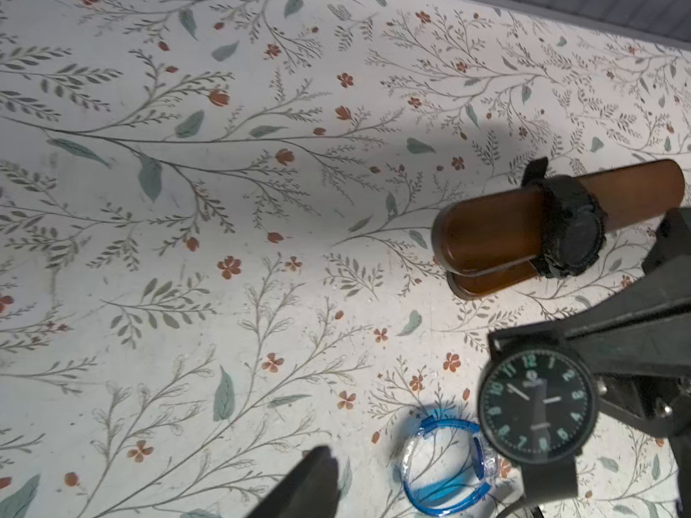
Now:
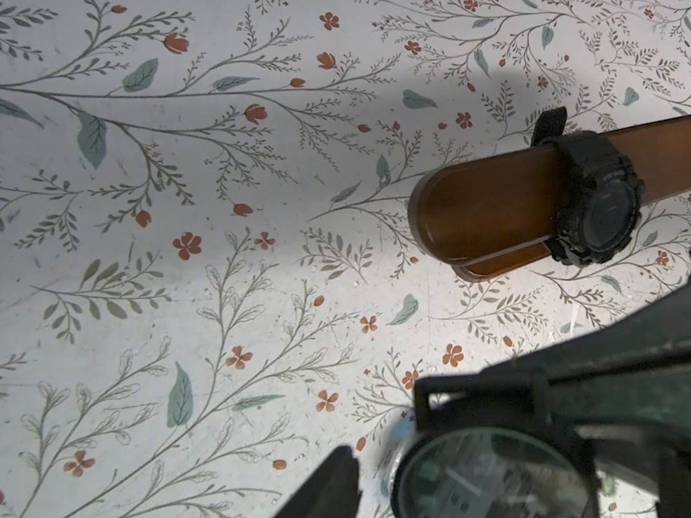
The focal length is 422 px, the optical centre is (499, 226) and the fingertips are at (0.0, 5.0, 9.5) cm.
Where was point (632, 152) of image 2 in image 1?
[598, 191]
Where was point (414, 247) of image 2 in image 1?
[417, 270]
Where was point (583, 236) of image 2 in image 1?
[563, 253]
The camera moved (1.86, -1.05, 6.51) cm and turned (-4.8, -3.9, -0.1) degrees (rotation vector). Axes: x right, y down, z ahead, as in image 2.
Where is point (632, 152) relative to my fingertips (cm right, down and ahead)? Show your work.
Same point in image 1: (598, 191)
Lens distortion: small
Without the rotation = (598, 191) rotated by (4.8, 3.9, 0.1) degrees = (630, 154)
Disparity in x = 630 - 632 = -2 px, too small to triangulate
Estimated depth: about 24.3 cm
Right of the camera: about 7.7 cm
Down from the camera: about -4.0 cm
From the fingertips = (right, down, depth) - fingertips = (7.7, -4.0, 24.3) - (0.0, 5.0, 9.5) = (7.7, -9.0, 14.8) cm
Would the fingertips close on that exact spot? no
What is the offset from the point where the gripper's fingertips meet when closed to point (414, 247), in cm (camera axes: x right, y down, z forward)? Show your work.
Same point in image 1: (417, 270)
Lens distortion: small
Without the rotation = (417, 270) rotated by (4.8, 3.9, 0.1) degrees = (447, 234)
Disparity in x = 447 - 414 = 33 px
Pixels from centre = 447 - 499 = -52 px
Depth = (focal length * move right - pixels from centre * move ahead) / disparity = (422 * 1.86 - (-52) * 6.51) / 33 = (784.92 - (-338.52)) / 33 = 1123.44 / 33 = 34.0 cm
Right of the camera = (x - centre x) * depth / focal length = (414 - 499) * 34.0 / 422 = -6.8 cm
Down from the camera = (y - centre y) * depth / focal length = (247 - 226) * 34.0 / 422 = 1.7 cm
From the fingertips = (right, down, depth) - fingertips = (-6.8, 1.7, 34.0) - (0.0, 5.0, 9.5) = (-6.8, -3.3, 24.5) cm
Would the fingertips close on that exact spot? no
